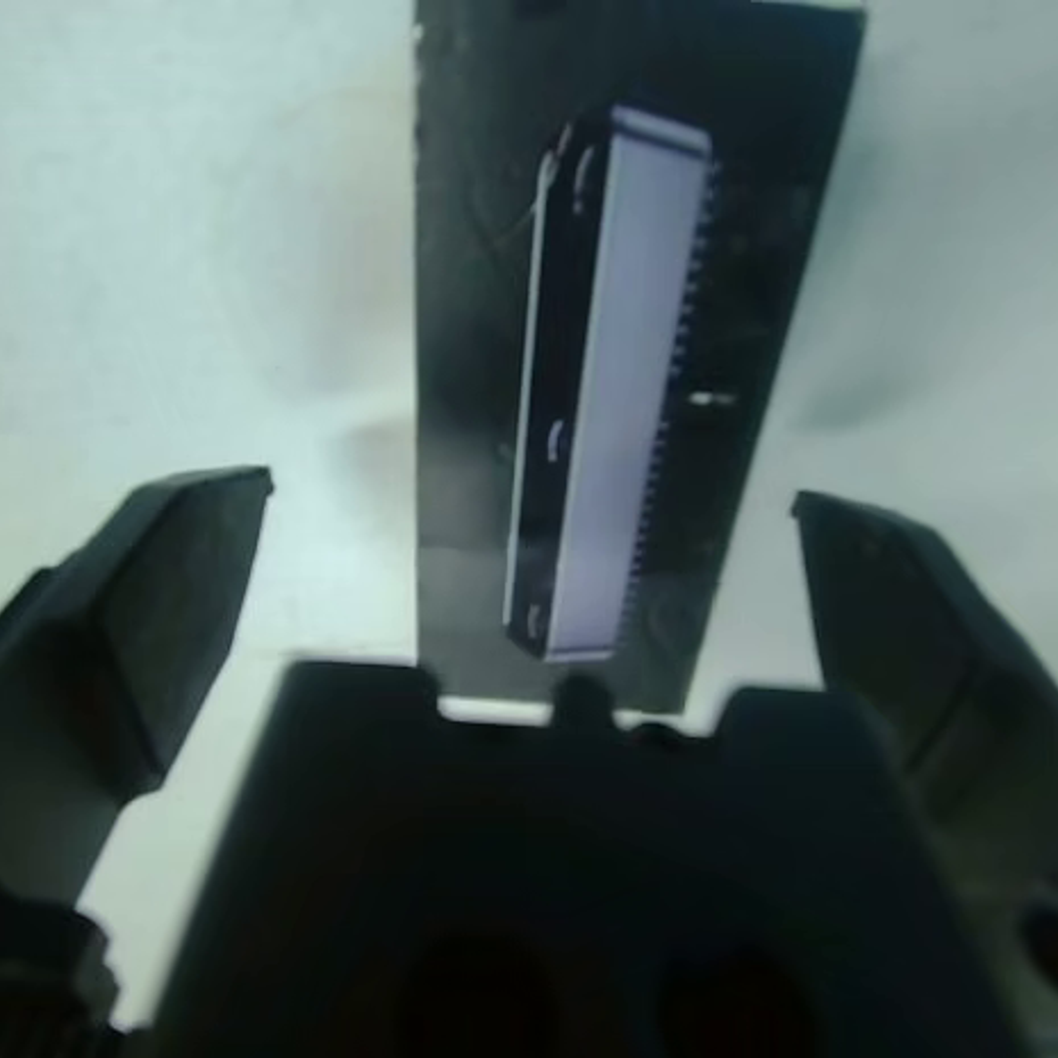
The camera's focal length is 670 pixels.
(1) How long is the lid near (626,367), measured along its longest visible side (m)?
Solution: Approximately 0.087 m.
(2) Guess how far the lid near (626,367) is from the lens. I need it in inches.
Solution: Close to 3.9 in.
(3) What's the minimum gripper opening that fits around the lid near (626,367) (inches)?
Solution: It's about 0.8 in across.
